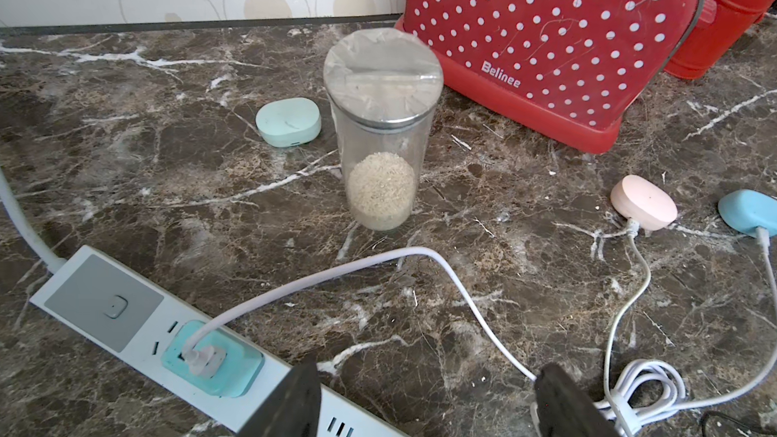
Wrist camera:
Does the hand's line of travel pass the jar at a distance of 0.016 m or less? Write 1 for yes and 0 for no.
=> 0
How far is it, along the gripper's heading, from the fingertips to the strip in meters?
=> The strip: 0.112 m.
How should I move, left or right, to get my gripper in line with the mint case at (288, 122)?
=> Should be left.
How far forward along the approach axis does the mint case sit relative to the gripper's fingertips in meters?
=> Roughly 0.255 m.
Is the gripper currently to the right of the strip, so that it must move left? Write 1 for yes and 0 for no.
=> 1
